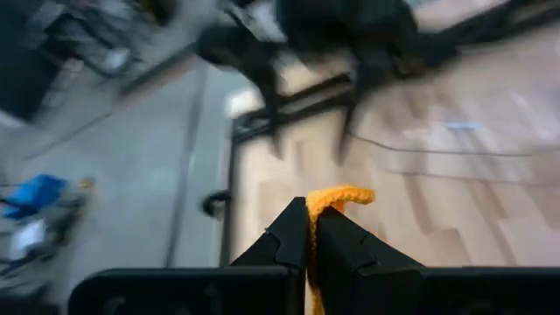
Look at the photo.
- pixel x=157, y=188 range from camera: 222.8 cm.
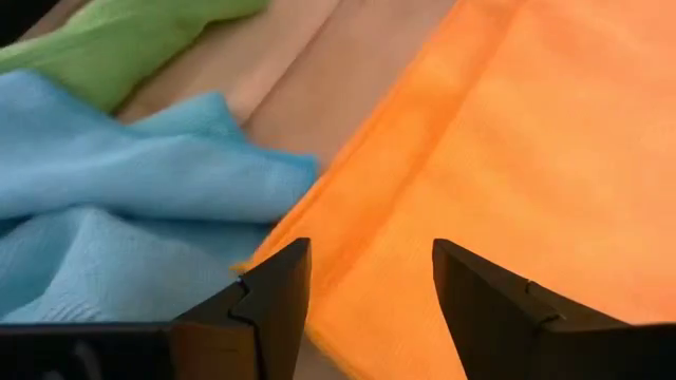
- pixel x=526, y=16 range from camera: 17.6 cm.
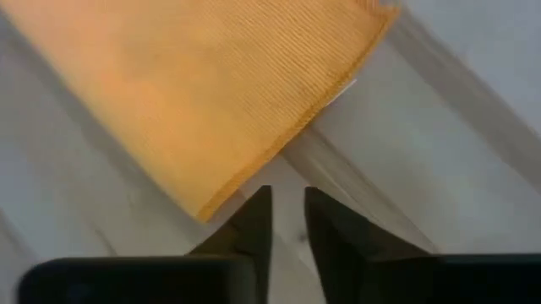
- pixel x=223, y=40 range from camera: 15.2 cm.
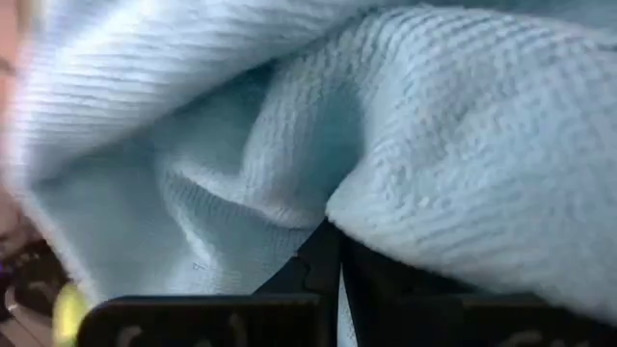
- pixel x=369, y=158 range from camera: 8.0 cm.
